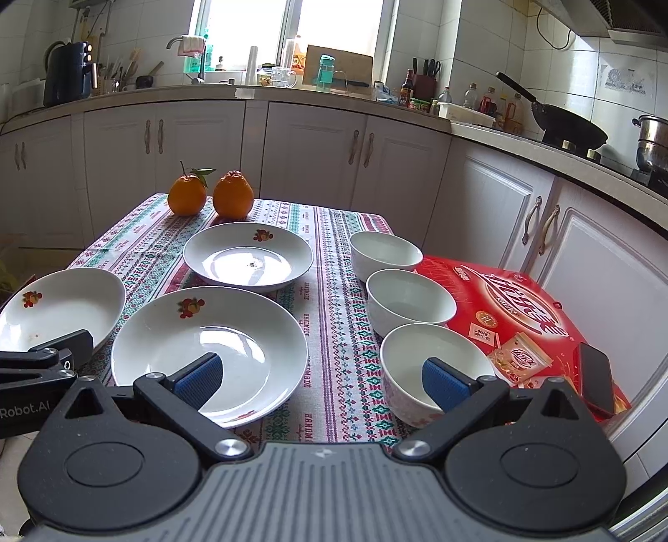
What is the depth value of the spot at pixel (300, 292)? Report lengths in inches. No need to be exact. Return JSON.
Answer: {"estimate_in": 16}
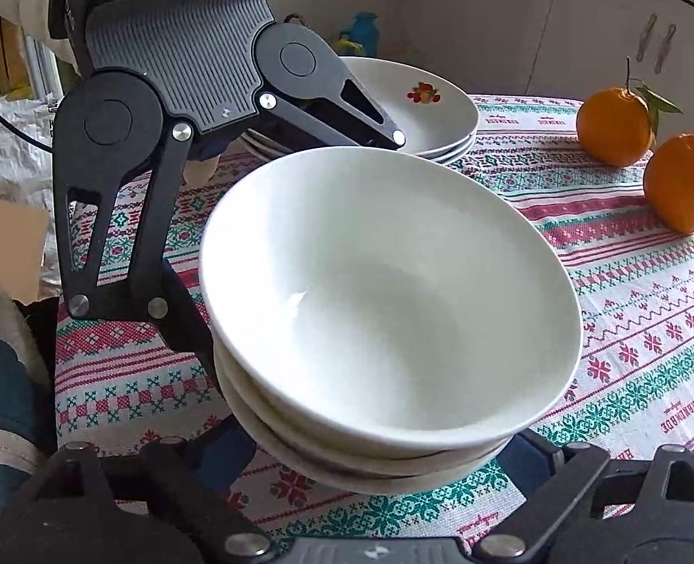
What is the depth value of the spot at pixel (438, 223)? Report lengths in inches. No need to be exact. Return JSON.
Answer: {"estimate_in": 6}
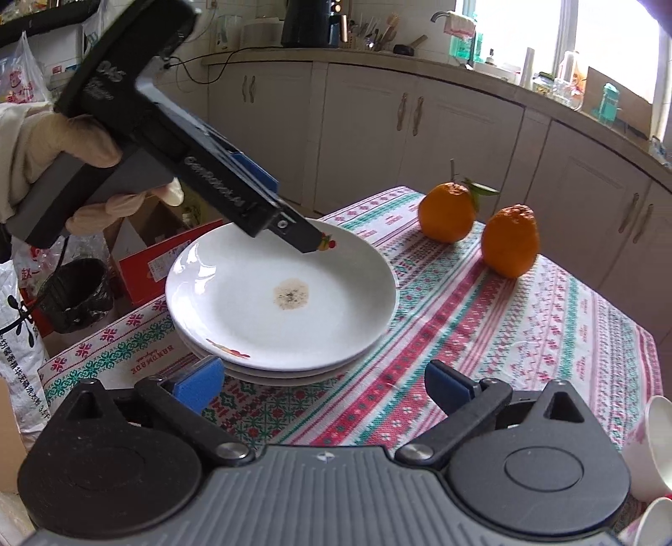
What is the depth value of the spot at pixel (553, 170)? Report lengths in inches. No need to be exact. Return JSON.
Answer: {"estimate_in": 28}
